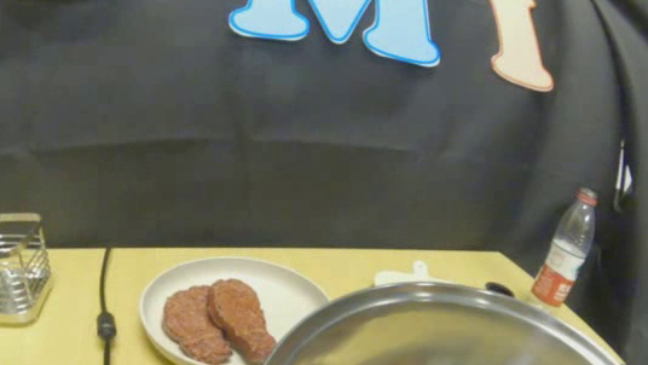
(1) Tell me if the spot at column 439, row 266 is beyond 10 inches from the camera.
Solution: Yes.
(2) Please tell me the depth of the spot at column 435, row 277 as seen from the camera.
Solution: 24 inches.
(3) Where along the depth axis is the spot at column 307, row 308, counting from the camera?
Solution: 17 inches.
(4) Quick one: depth of the spot at column 173, row 104?
Solution: 21 inches.
